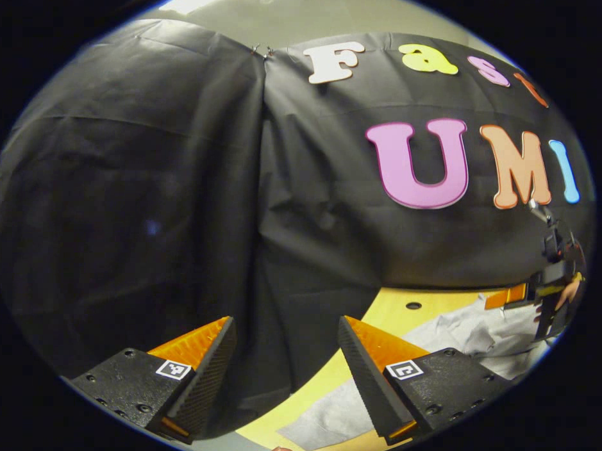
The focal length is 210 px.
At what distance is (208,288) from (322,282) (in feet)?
1.365

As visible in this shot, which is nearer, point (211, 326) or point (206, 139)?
point (211, 326)

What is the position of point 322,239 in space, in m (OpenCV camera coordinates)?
(0.077, 0.056, 0.735)

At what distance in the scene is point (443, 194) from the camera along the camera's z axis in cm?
52.9

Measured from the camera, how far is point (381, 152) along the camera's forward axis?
1.978 feet

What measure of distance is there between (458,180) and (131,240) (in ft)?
2.912

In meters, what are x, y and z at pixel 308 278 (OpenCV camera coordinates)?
(0.031, 0.228, 0.746)

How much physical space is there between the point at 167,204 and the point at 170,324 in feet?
1.165

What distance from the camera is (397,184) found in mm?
602

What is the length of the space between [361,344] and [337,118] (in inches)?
29.82

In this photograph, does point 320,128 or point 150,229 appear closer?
point 150,229

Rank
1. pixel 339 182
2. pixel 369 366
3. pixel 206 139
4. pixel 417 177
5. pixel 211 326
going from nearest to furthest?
pixel 369 366
pixel 211 326
pixel 206 139
pixel 417 177
pixel 339 182

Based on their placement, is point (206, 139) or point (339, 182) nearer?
point (206, 139)

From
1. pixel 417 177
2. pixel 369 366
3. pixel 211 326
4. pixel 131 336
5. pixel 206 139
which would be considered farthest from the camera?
pixel 417 177

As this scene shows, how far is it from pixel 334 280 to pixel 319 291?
0.075 metres

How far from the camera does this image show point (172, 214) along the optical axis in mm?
411

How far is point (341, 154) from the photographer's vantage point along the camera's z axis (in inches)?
26.23

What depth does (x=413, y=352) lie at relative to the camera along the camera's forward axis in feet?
0.263

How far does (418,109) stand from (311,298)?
87.6 cm

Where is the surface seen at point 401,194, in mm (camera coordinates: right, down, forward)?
(324, -115, 602)

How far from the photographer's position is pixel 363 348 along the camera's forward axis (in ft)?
0.305

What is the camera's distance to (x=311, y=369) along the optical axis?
2.025ft

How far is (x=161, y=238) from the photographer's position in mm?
392
